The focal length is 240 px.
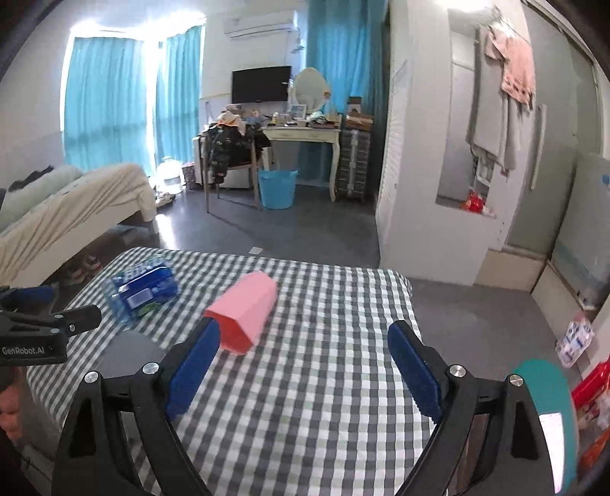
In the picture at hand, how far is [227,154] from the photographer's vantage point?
1548 mm

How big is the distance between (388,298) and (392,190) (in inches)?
37.85

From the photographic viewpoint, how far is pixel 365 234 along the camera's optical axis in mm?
1711

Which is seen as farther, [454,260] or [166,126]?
[166,126]

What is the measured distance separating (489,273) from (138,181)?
93.61 inches

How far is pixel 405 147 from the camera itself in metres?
0.894

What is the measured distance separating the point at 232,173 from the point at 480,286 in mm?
2532

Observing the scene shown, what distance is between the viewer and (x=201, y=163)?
7.937 feet

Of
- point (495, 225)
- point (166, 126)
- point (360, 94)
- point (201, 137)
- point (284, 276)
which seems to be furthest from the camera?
point (166, 126)

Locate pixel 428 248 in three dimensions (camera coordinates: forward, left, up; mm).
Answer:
(1114, -647, 45)

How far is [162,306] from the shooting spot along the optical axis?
30.2 cm

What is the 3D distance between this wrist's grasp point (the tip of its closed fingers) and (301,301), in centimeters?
20.0

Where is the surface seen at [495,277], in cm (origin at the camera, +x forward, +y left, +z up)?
(111.2, -118.5, -12.9)

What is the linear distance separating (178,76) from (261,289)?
12.245 feet

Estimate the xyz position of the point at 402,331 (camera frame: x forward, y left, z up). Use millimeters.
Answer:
(90, -41, -32)

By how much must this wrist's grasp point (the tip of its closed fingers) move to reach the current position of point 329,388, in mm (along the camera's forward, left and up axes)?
(89, -25, -101)

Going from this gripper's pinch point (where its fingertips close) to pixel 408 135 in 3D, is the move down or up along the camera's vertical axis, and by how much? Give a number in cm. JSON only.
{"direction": "up", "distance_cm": 56.8}

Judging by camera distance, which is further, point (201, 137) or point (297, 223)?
point (201, 137)

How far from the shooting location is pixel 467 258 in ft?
3.550

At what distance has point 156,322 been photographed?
274 mm

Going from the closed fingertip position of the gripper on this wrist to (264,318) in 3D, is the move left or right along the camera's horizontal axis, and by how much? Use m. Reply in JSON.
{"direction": "left", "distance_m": 0.048}

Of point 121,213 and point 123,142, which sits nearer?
point 121,213

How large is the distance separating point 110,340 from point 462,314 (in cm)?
133.1

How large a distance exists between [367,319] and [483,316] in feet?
3.638

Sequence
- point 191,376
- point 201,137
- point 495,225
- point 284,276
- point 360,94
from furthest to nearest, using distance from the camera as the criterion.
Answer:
point 201,137 → point 360,94 → point 495,225 → point 284,276 → point 191,376

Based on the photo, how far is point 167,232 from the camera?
163.8 centimetres

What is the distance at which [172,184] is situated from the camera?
8.031ft
